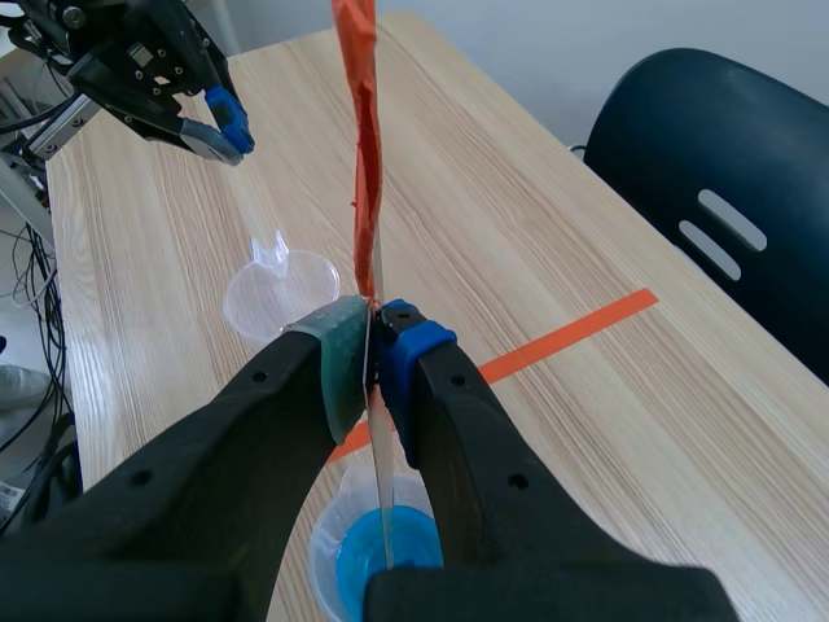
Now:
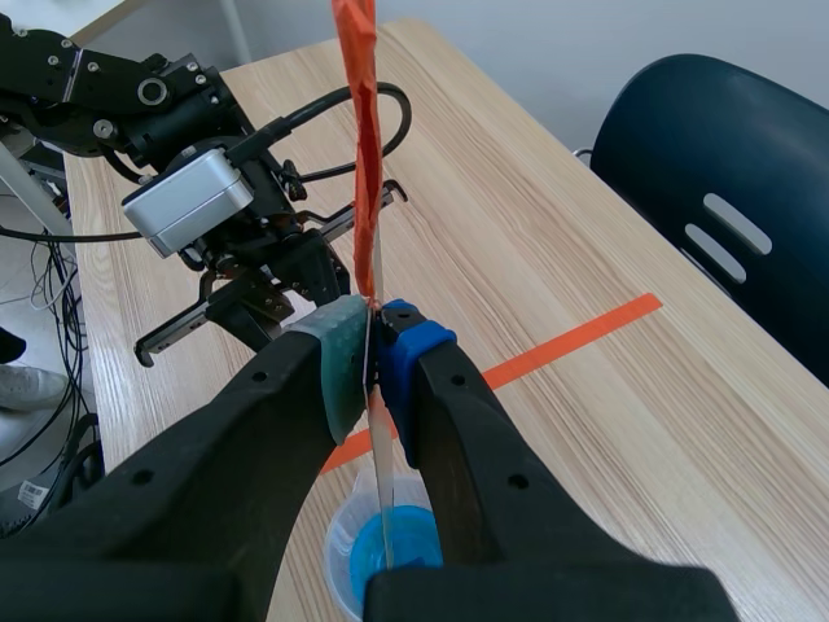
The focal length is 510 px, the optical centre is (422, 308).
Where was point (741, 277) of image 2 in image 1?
[736, 275]
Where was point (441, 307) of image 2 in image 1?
[432, 302]
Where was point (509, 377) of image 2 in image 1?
[502, 373]
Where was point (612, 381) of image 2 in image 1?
[607, 378]
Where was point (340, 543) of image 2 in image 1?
[324, 545]
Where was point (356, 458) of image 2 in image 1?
[344, 456]
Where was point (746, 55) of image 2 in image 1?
[740, 53]
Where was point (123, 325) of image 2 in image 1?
[103, 319]
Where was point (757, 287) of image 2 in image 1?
[753, 284]
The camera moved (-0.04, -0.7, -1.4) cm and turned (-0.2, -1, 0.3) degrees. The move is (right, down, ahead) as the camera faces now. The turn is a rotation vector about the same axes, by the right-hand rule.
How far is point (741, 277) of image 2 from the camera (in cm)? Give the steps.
Same point in image 1: (736, 275)
Lens distortion: small
Without the rotation = (736, 275) rotated by (0.2, 1, -0.3) degrees = (748, 271)
Shift in x = 748 - 741 = 7 px, too small to triangulate
Depth ≈ 66.7 cm
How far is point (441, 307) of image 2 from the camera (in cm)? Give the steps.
Same point in image 1: (432, 302)
Lens distortion: small
Without the rotation = (432, 302) rotated by (0.2, 1, -0.3) degrees = (441, 300)
Shift in y = 300 - 307 = -7 px, too small to triangulate
Depth ≈ 51.8 cm
